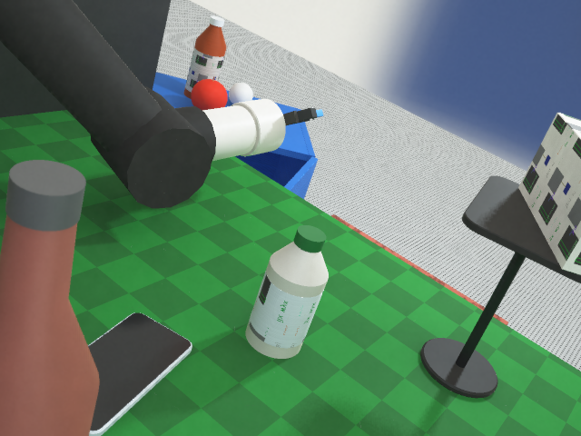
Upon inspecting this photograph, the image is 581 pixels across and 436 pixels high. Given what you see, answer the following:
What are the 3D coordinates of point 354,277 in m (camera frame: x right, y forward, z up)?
(0.085, 0.871, -0.079)

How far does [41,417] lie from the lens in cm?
30.0

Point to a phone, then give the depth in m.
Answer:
(132, 365), 0.604 m

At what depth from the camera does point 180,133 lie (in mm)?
740

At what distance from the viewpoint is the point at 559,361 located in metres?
0.841

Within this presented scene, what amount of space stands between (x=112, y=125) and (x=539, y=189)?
0.462m

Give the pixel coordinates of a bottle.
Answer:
[289,295]

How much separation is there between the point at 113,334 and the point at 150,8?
25.41 inches

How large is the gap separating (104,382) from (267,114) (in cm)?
44.2

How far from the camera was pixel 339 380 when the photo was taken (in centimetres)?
68.4

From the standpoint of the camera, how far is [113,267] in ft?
2.416

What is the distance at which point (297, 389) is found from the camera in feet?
2.146

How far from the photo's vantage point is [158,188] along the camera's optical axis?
30.13 inches

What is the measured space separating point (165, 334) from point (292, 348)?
0.432ft

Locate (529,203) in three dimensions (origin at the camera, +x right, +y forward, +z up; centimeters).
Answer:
(25.3, 69.2, 1.6)

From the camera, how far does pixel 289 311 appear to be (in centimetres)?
65.5

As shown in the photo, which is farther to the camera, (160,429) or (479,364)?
(479,364)

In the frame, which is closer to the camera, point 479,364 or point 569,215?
point 569,215
